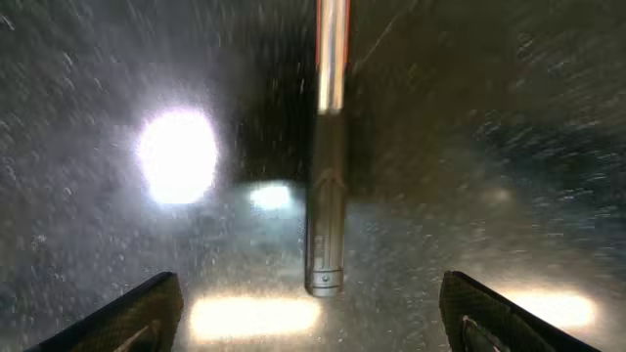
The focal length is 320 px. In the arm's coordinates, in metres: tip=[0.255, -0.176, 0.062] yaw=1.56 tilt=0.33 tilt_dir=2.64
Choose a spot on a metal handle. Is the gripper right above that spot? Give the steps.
Metal handle: pixel (328, 147)
Going straight down, the gripper lands at: (300, 184)
Gap right in the image ≈ 0.015 m
Gap up in the image ≈ 0.022 m
Image right, in the arm's axes = (cos(yaw), sin(yaw)) = (cos(1.56), sin(1.56)) = (0.011, 1.000)
Image up, in the arm's axes = (-sin(yaw), cos(yaw)) = (-1.000, 0.011)
Move = gap right * image right + gap up * image up = 0.015 * (0.011, 1.000) + 0.022 * (-1.000, 0.011) = (-0.022, 0.015) m
New position = tip + move = (0.255, -0.176) + (-0.022, 0.015) = (0.233, -0.161) m
Distance to move = sqrt((-0.022)^2 + 0.015^2) = 0.027 m
Lined up (within 0.02 m)? 0.027 >= 0.02, so no
